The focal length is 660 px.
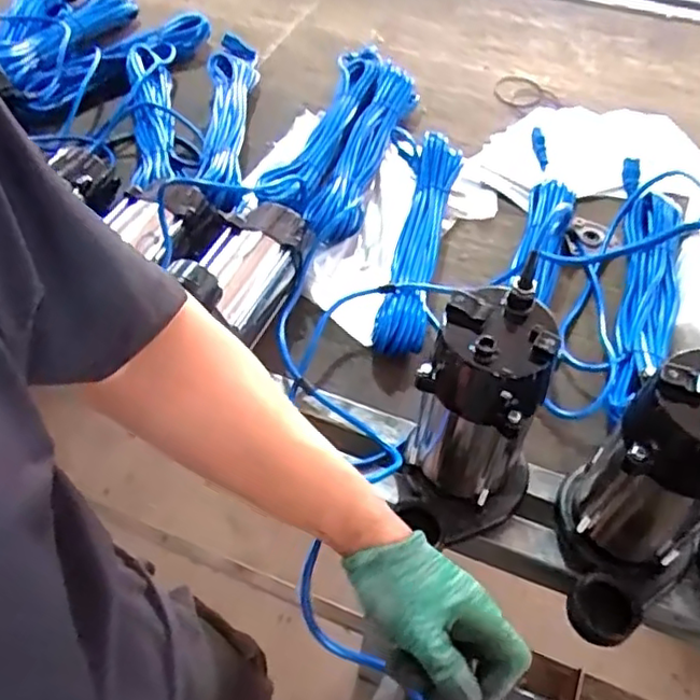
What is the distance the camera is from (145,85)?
103.1cm

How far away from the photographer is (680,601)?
0.603 metres

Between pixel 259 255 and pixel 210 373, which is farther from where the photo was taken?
pixel 259 255

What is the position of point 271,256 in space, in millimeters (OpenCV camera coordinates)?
(-92, -110, 787)

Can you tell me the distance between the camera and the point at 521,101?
1126 millimetres

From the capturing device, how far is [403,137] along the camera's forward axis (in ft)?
3.111

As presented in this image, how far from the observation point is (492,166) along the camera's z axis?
1.017 m

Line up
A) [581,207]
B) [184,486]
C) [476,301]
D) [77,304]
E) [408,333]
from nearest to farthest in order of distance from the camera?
[77,304] → [476,301] → [408,333] → [581,207] → [184,486]

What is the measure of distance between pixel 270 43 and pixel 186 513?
104.4 centimetres

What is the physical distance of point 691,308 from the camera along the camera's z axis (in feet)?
2.922

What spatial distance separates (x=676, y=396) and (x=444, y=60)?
2.925 ft

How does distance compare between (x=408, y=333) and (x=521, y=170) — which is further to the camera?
(x=521, y=170)

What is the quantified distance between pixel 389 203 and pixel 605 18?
610 millimetres

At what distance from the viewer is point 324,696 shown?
4.313 feet

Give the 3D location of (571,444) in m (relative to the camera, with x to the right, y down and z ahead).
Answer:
(0.243, 0.104, 0.731)

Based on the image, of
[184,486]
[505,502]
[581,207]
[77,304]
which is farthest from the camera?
[184,486]

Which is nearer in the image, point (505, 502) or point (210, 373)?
point (210, 373)

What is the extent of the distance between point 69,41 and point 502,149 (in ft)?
2.384

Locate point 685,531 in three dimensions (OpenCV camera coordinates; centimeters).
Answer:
(28.9, 15.6, 57.2)

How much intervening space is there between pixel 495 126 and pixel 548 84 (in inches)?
7.27

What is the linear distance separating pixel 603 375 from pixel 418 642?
0.405 metres

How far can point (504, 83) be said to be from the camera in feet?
3.729

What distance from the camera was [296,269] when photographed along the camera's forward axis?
791 mm
